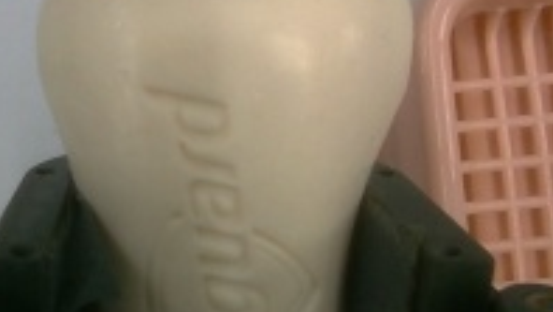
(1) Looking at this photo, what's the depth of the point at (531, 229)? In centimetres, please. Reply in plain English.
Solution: Somewhere near 15.6 cm.
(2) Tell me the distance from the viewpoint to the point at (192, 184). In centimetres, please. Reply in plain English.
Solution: 7.8 cm from the camera.
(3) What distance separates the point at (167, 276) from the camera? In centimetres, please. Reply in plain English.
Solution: Maybe 8.1 cm.
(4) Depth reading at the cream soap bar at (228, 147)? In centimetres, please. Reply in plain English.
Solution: I'd say 7.8 cm.
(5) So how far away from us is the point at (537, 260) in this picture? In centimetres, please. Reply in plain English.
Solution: Looks like 15.7 cm.
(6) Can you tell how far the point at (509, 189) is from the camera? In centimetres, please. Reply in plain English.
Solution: Maybe 15.5 cm.
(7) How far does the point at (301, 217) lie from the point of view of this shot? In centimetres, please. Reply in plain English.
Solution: Looks like 8.4 cm.
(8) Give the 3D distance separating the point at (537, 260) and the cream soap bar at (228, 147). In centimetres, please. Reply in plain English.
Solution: Looks like 10.6 cm.
